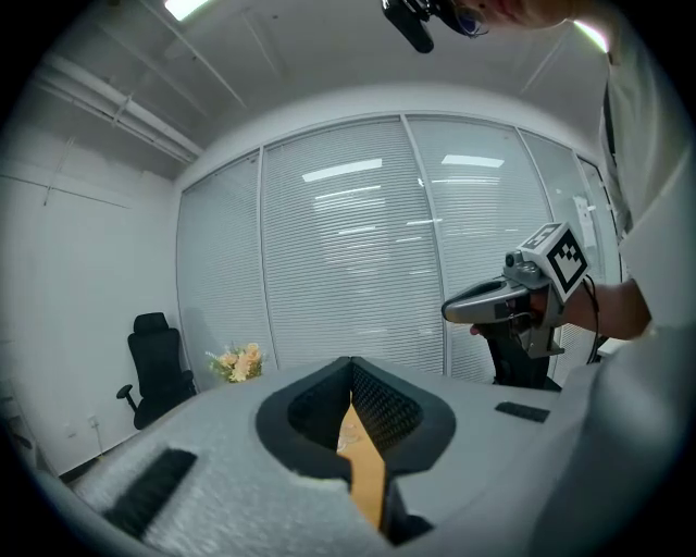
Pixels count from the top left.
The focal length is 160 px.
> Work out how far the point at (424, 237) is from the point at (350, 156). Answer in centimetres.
73.1
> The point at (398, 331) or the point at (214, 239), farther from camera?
point at (214, 239)
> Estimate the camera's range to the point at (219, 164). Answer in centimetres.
107.5
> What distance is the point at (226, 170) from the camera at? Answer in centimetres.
109.6
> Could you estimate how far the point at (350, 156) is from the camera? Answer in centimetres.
95.8
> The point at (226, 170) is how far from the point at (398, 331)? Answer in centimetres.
187.3
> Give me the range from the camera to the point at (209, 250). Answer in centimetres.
109.9
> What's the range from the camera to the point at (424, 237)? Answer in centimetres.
89.6
